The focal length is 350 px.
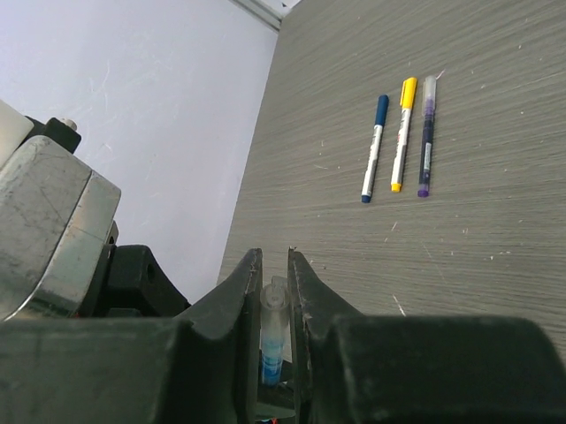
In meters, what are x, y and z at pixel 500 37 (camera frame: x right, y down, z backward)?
(0.212, -0.171, -0.329)

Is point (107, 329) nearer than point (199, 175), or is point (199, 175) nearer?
point (107, 329)

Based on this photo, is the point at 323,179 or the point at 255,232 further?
the point at 255,232

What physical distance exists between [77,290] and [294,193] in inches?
16.99

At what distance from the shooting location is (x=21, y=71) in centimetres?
57.3

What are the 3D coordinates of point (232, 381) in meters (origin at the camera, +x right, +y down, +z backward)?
(-0.008, 0.030, -0.062)

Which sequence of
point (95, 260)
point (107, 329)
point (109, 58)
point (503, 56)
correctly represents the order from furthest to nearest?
point (109, 58) → point (503, 56) → point (95, 260) → point (107, 329)

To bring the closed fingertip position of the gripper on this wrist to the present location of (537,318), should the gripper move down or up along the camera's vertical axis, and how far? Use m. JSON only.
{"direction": "down", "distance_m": 0.056}

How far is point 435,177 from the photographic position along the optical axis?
34.3 cm

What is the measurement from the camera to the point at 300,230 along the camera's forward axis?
492 millimetres

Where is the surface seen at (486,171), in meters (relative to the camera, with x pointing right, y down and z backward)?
(0.184, -0.039, -0.304)

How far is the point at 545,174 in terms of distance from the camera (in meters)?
0.267

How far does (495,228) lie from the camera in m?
0.285

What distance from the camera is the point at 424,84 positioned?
0.387 m

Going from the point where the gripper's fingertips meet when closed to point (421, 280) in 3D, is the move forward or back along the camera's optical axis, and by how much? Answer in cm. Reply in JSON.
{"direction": "forward", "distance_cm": 17.6}

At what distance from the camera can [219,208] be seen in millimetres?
764

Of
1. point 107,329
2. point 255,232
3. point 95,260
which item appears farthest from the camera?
point 255,232

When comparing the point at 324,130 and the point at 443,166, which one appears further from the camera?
the point at 324,130

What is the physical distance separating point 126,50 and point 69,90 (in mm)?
138

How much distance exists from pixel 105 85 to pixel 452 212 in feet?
2.079

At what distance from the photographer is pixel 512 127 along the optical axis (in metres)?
0.296

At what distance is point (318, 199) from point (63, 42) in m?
0.539

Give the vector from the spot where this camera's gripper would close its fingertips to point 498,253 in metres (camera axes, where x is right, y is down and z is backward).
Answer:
(0.180, 0.012, -0.129)

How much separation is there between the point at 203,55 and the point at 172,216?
366mm

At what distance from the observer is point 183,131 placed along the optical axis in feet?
2.388

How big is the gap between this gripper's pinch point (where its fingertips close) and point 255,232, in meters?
0.443

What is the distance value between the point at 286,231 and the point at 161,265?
306 millimetres
